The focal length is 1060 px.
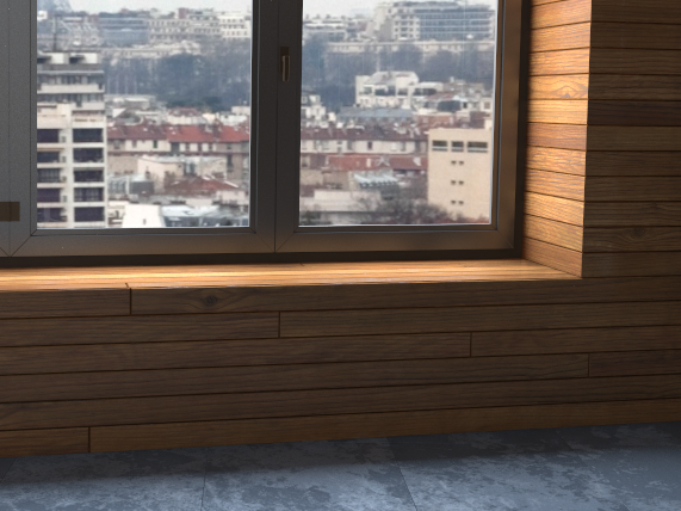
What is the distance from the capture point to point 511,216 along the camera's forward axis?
418cm

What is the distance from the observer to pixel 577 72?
376 centimetres

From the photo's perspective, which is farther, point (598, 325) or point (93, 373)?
point (598, 325)

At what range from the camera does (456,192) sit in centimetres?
412

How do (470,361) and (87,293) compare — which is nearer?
(87,293)

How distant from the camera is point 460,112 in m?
4.09

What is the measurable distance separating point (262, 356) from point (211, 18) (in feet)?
4.04

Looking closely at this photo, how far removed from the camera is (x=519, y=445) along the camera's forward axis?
3.63 meters

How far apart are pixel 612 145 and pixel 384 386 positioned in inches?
45.4

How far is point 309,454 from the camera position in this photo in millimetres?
3461

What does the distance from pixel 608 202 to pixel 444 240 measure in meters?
0.65

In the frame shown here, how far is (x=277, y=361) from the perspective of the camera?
11.6ft

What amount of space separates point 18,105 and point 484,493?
2.00 meters

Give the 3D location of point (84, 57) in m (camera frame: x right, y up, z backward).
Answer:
(-0.91, 0.70, -3.66)

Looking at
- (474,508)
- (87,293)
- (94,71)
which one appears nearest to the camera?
(474,508)

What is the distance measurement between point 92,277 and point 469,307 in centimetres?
129

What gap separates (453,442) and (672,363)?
0.90 m

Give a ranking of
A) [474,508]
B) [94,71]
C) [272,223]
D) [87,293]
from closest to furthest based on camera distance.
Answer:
[474,508] → [87,293] → [94,71] → [272,223]

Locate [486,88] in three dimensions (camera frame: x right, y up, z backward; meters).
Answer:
(0.56, 0.64, -4.10)

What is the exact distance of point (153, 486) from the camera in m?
3.12

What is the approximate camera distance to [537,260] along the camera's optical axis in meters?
4.11

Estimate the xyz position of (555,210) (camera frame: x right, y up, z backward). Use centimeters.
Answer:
(78, 17, -395)

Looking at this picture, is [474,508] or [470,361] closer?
[474,508]
